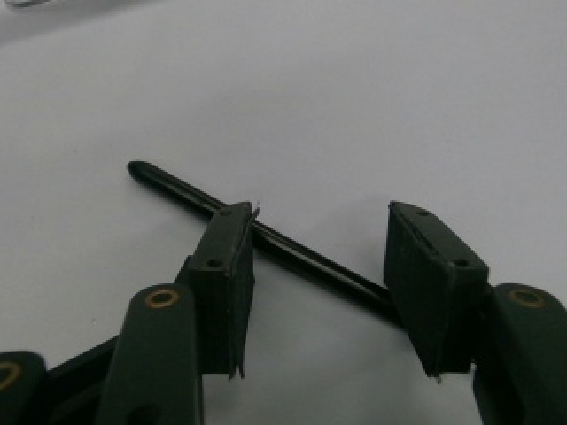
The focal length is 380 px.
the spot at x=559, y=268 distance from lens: 4.3 inches
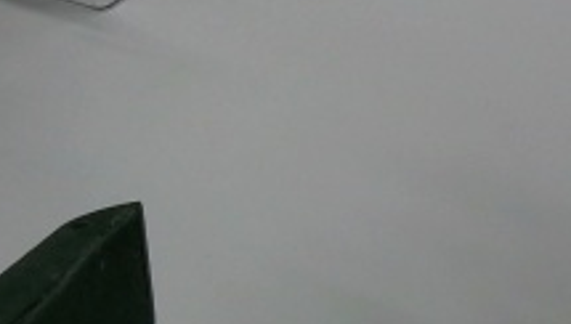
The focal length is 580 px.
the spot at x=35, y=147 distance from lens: 11.2 inches
